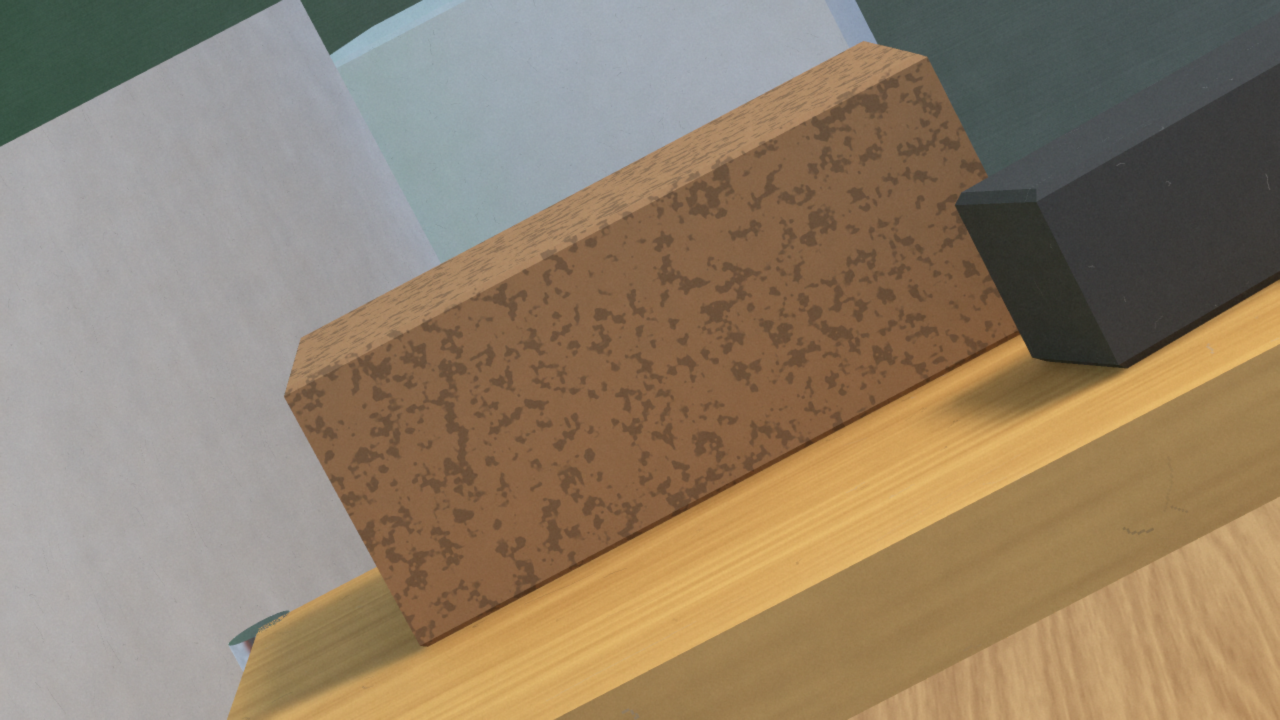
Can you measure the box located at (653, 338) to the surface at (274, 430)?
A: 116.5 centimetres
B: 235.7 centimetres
A
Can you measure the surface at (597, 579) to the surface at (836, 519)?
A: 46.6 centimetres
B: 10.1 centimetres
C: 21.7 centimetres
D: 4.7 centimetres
D
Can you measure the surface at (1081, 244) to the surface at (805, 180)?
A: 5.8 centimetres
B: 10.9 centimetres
A
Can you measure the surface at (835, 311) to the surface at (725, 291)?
1.5 centimetres
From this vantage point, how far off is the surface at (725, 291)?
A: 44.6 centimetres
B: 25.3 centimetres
A
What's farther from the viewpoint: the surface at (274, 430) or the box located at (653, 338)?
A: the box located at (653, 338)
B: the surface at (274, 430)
B
